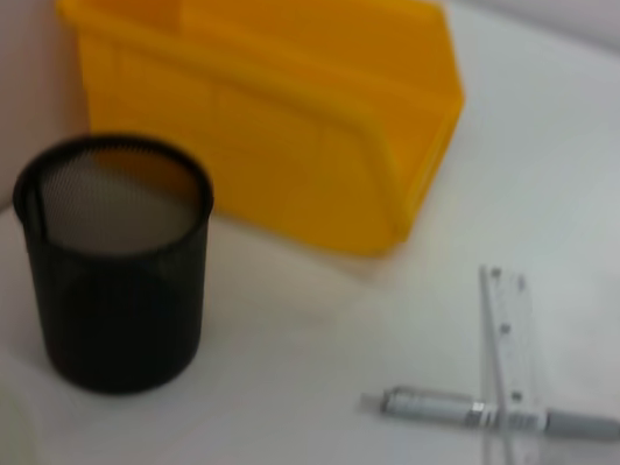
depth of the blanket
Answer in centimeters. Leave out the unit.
not in this picture
Locate the bin and estimate the distance from the camera (centimeters).
(270,106), 37.7 cm
How much distance separates the camera from pixel (400,118) (centimeters)? Leave out the unit.
49.2
Give the pixel coordinates of a pen holder.
(119,263)
How far off is pixel (293,150) from pixel (361,424) (centimeters)? Leave out the unit.
15.1
What depth would a depth sensor at the camera report for the ruler (centimeters)? Leave out the unit.
40.5
